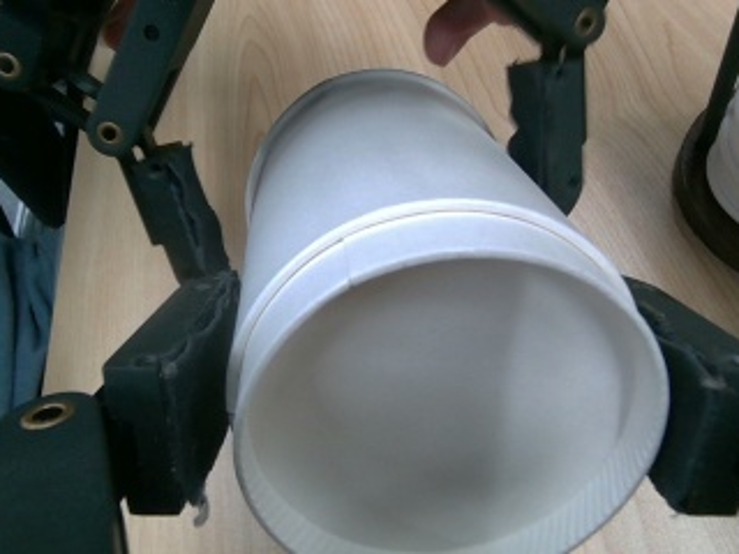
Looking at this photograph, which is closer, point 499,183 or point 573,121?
point 499,183

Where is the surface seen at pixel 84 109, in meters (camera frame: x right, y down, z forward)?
(-0.066, -0.039, 0.116)

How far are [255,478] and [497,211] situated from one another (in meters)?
0.049

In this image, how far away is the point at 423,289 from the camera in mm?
62

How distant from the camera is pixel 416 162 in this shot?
0.074 metres

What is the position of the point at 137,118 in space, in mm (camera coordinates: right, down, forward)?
(-51, -35, 111)

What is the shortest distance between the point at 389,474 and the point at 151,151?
9.2cm

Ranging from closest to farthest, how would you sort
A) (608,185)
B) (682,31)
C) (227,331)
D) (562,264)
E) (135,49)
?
(562,264) → (227,331) → (135,49) → (608,185) → (682,31)

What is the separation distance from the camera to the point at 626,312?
0.062 metres

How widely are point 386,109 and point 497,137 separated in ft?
0.555

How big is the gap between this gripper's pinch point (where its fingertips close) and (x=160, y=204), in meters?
0.066

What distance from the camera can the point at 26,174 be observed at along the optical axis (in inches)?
16.23

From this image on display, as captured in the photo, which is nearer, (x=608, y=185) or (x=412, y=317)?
(x=412, y=317)

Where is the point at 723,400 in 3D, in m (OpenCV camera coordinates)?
(0.046, 0.016, 0.065)

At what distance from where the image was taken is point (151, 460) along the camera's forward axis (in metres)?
0.067

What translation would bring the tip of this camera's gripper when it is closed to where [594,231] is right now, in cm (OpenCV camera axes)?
(8.7, -2.6, 10.1)

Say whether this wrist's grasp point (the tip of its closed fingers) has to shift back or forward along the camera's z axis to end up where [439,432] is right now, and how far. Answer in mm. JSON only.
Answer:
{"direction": "back", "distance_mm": 40}

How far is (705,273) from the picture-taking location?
19.4 centimetres

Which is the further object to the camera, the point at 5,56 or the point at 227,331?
the point at 5,56

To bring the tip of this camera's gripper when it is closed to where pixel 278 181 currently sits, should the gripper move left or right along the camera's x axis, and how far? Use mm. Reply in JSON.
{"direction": "left", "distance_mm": 26}

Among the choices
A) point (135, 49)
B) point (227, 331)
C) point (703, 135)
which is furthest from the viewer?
point (703, 135)

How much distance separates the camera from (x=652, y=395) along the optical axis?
0.069 meters

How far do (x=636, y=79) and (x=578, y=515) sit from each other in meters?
0.239

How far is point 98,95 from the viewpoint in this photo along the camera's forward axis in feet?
0.369

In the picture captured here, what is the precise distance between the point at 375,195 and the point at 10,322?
0.261 metres

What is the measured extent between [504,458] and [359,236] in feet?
0.131

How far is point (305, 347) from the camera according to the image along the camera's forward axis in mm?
65
